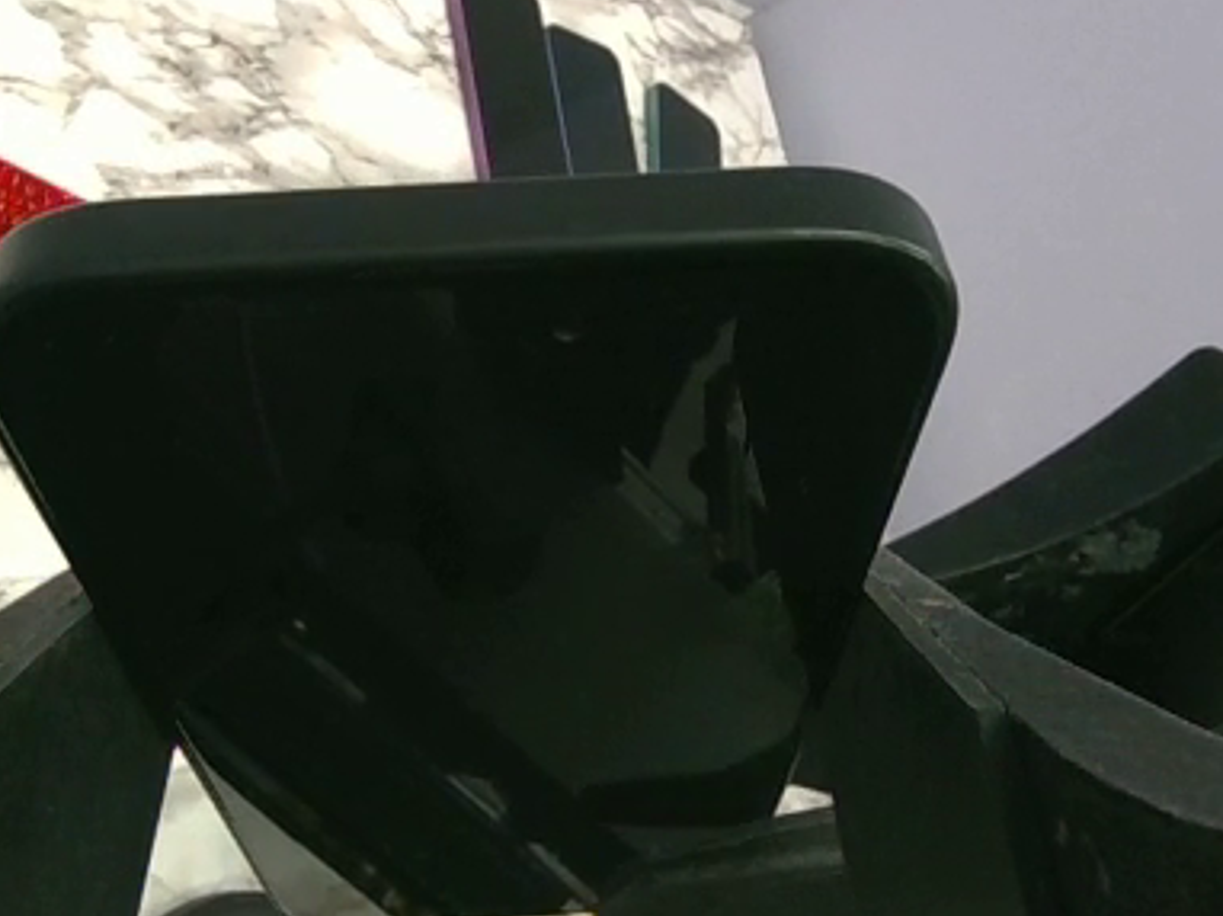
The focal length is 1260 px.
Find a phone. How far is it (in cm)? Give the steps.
Location: (465, 514)
Endpoints: (79, 572), (882, 528)
Size in pixels = sqrt((882 - 79)^2 + (572 - 528)^2) = 804 px
Physical size ≈ 7.2 cm
Distance from the camera = focal length * physical size / size in pixels = 1260 * 7.2 / 804 = 11.3 cm
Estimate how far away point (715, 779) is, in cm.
14.9
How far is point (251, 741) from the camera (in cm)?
13.7
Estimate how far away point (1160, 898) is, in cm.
6.2
